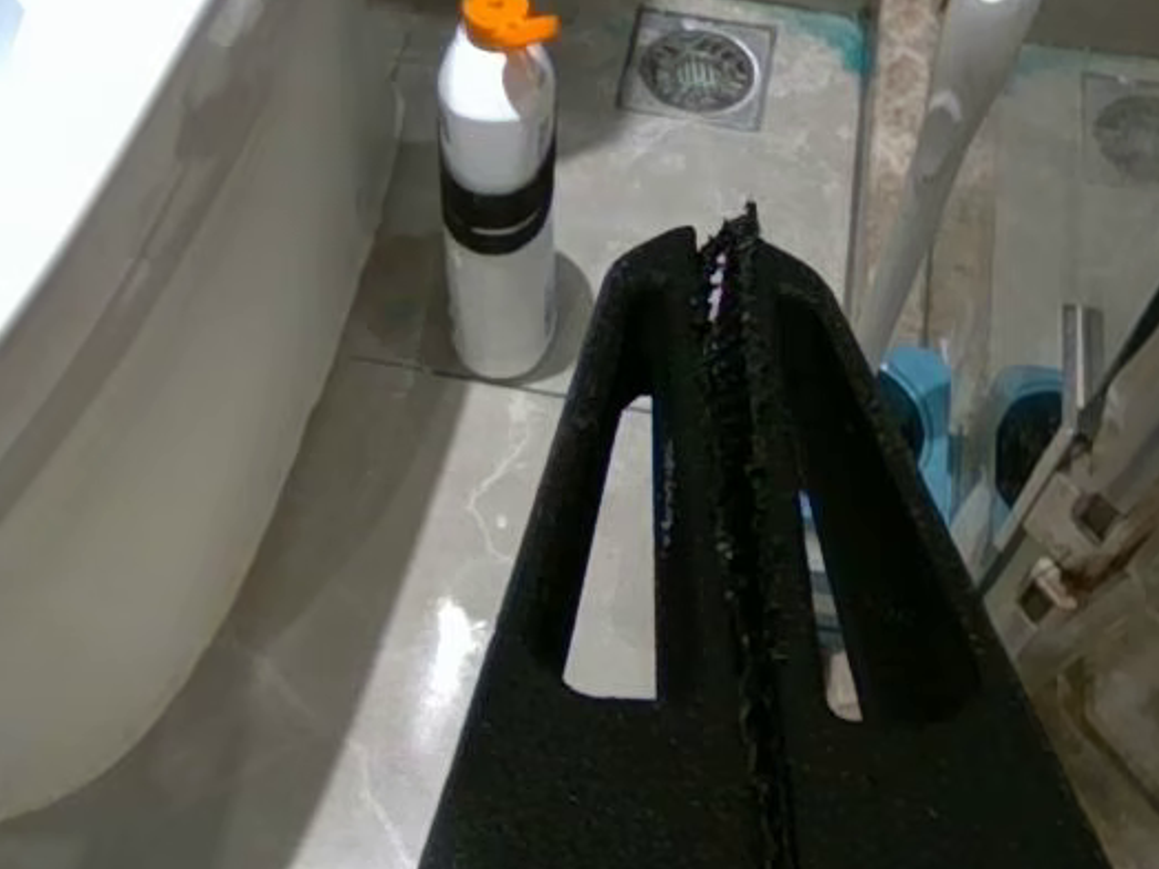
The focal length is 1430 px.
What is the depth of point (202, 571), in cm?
68.4
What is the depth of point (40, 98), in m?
0.422
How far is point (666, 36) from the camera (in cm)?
95.2
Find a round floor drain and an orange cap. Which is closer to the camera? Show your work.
Round floor drain: pixel (695, 67), depth ≈ 94.1 cm
Orange cap: pixel (507, 29), depth ≈ 60.6 cm
Comparison: 60.6 < 94.1
Closer to the camera: orange cap
